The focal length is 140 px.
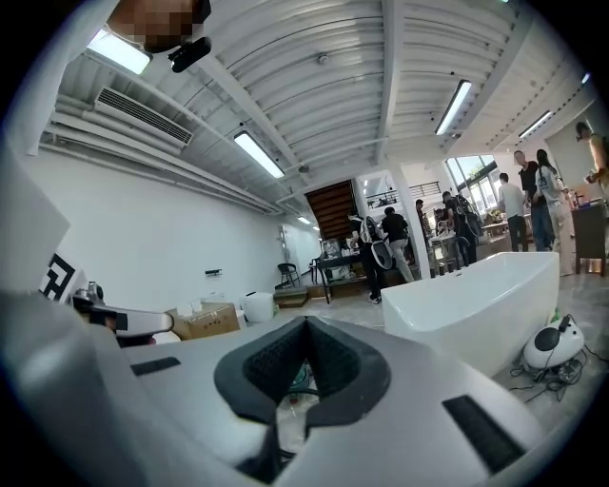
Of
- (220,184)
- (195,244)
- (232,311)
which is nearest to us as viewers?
(232,311)

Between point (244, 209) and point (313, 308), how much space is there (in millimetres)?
2806

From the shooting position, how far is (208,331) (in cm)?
108.0

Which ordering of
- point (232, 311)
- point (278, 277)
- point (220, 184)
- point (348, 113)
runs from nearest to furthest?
point (232, 311), point (348, 113), point (220, 184), point (278, 277)

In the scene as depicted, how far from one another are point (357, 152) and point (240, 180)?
102.42 inches

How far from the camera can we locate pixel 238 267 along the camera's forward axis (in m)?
2.786

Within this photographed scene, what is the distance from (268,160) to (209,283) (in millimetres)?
2196

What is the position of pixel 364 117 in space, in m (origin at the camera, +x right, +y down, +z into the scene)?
(0.937, -2.010, 1.755)

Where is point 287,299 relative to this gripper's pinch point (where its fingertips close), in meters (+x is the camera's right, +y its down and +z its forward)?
(-0.422, 1.266, 3.170)

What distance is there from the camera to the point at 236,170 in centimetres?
249.7

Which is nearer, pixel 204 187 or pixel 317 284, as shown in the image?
pixel 204 187

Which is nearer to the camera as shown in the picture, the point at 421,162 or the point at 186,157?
the point at 186,157

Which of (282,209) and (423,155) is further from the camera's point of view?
(282,209)

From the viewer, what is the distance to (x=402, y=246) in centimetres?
248.0

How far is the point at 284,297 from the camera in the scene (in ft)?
10.974

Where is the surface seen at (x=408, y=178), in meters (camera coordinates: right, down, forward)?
(2.550, -1.626, 2.948)

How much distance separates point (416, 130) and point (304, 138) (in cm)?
223.0

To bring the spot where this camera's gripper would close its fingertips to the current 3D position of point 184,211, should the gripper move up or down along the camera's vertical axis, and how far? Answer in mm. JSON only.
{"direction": "up", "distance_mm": 572}

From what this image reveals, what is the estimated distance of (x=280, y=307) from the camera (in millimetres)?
3059

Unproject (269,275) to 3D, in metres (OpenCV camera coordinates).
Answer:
(-0.974, 0.855, 3.764)

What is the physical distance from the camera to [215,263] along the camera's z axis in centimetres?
229.3

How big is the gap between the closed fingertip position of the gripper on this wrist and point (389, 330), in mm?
1285

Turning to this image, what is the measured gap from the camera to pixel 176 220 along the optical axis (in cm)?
174.5

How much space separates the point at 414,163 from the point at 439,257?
88.75 inches

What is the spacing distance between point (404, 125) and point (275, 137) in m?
2.306

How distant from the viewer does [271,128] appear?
165.5cm

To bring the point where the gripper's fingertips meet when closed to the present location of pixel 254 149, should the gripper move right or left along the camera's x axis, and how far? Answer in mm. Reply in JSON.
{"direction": "left", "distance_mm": 693}
